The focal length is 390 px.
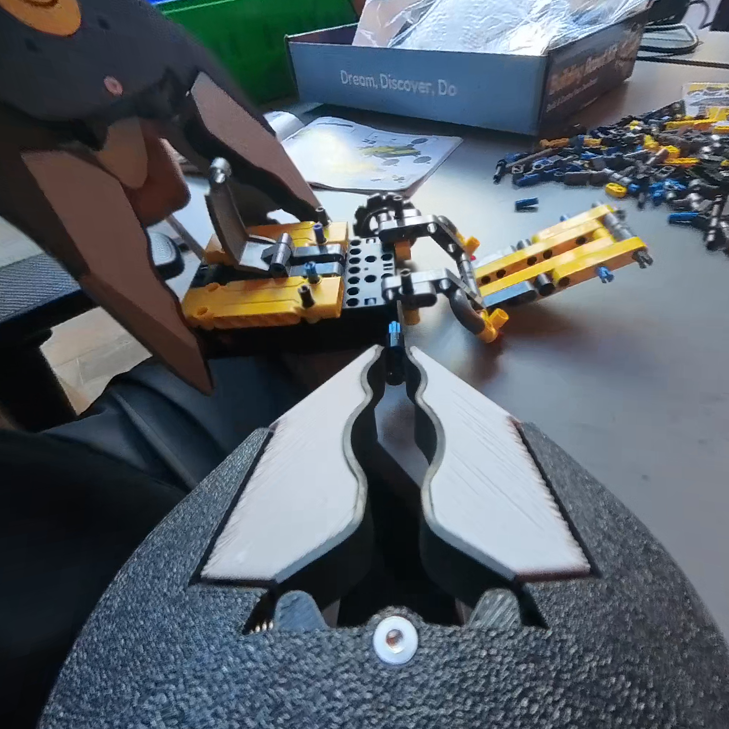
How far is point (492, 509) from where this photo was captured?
71 millimetres

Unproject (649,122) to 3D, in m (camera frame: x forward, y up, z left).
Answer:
(0.330, 0.208, -0.249)

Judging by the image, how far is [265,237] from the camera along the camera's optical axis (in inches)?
8.04

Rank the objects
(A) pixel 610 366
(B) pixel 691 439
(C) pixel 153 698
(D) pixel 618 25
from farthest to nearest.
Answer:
1. (D) pixel 618 25
2. (A) pixel 610 366
3. (B) pixel 691 439
4. (C) pixel 153 698

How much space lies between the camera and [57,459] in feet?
0.60

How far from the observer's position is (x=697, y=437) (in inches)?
5.22

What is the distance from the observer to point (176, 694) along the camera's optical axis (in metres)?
0.05

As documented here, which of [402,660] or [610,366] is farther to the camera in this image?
[610,366]

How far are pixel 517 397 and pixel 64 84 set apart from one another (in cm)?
20.5

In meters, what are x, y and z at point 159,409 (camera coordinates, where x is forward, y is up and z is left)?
(0.297, -0.035, 0.145)

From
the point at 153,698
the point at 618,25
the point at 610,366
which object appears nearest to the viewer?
the point at 153,698

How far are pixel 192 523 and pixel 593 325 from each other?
18.7 centimetres

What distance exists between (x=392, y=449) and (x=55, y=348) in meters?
1.70

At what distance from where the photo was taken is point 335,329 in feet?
0.59

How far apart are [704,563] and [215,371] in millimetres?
299

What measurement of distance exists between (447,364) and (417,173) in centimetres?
22.5

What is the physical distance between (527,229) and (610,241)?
8.9cm

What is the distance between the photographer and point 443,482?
78 millimetres

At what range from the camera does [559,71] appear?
1.038 feet

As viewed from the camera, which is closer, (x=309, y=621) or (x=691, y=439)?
(x=309, y=621)

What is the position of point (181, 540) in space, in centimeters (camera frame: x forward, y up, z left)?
(7.0, -3.1, 3.2)

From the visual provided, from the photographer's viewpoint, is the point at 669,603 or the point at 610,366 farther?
the point at 610,366

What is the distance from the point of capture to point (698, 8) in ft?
6.03
